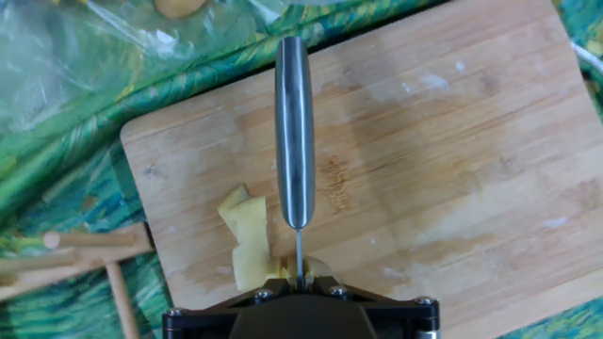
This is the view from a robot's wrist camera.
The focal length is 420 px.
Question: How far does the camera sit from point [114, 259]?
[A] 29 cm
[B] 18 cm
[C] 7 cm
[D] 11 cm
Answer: [A]

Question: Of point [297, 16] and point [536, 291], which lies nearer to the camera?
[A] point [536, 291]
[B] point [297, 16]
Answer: [A]

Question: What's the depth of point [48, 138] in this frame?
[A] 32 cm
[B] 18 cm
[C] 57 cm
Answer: [A]

